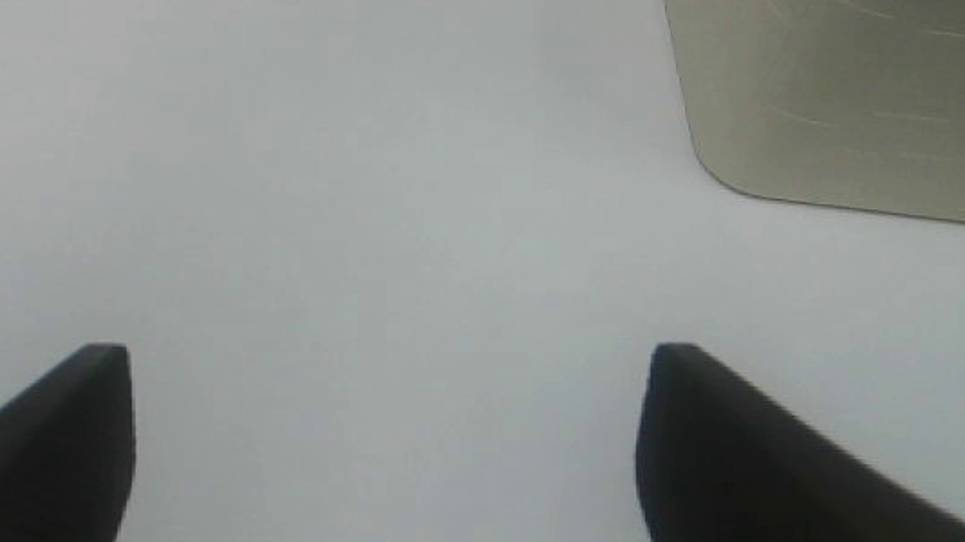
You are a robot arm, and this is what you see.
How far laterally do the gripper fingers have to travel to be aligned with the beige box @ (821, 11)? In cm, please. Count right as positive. 16.0
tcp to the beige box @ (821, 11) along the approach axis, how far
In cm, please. 22.2
